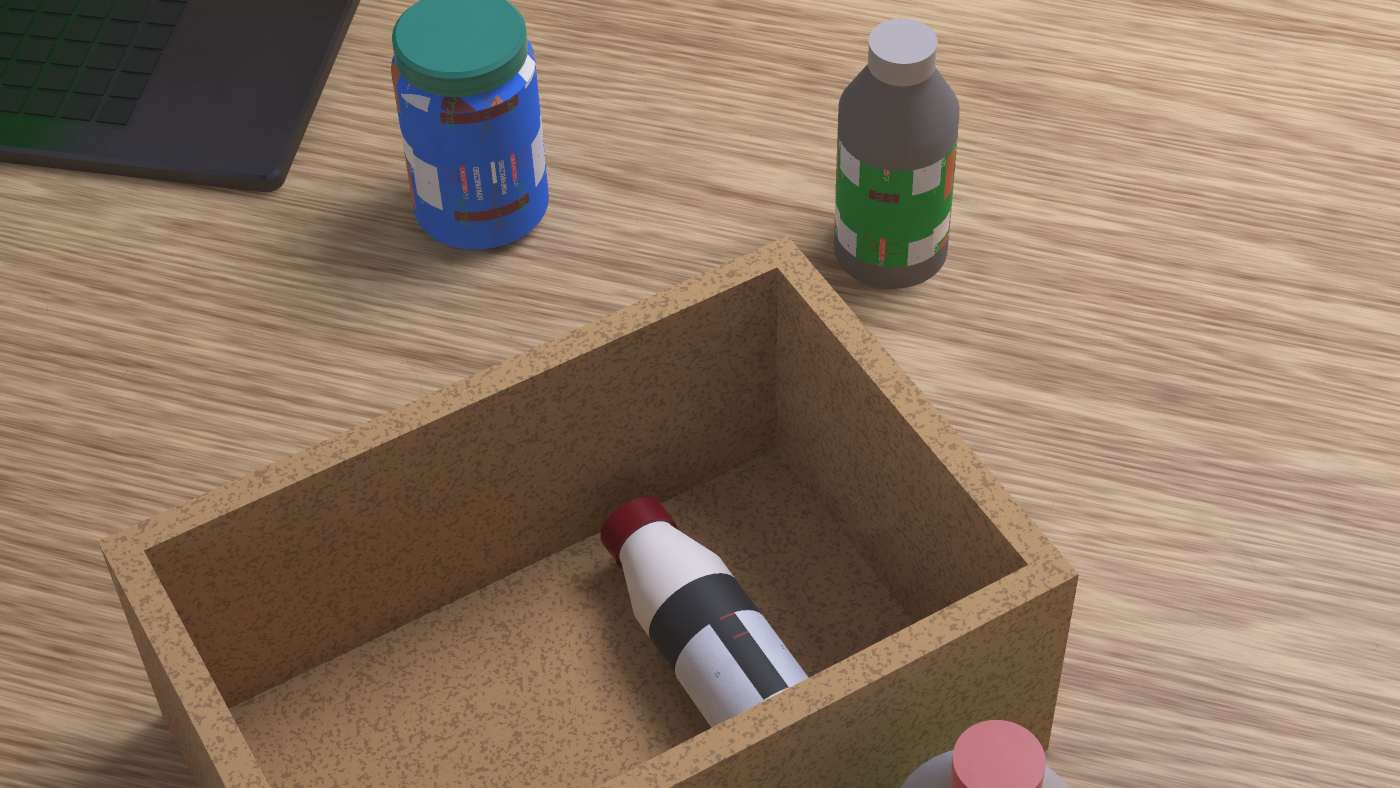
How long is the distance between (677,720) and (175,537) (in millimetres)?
217

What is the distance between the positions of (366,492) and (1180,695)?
33.9 centimetres

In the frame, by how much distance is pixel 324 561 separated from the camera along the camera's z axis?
2.987ft

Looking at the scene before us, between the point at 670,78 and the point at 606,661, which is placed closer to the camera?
the point at 606,661

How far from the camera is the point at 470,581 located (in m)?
0.971

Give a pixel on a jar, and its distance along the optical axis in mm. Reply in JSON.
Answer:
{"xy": [470, 121], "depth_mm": 1041}

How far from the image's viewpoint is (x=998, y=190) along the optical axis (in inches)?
44.50

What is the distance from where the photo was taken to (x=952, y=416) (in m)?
1.038

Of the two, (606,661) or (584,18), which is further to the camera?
(584,18)

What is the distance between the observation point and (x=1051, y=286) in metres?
1.088

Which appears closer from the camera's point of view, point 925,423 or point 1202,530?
point 925,423

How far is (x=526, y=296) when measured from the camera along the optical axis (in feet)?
3.581

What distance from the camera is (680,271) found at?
1.100 m

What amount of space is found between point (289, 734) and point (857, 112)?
0.365m

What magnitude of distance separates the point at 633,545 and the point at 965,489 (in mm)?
158

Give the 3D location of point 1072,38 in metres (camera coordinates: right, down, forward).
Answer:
(0.194, -0.185, 1.201)

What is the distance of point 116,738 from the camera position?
938 mm

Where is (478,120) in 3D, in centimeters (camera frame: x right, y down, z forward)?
(-10.0, -12.4, 104.1)
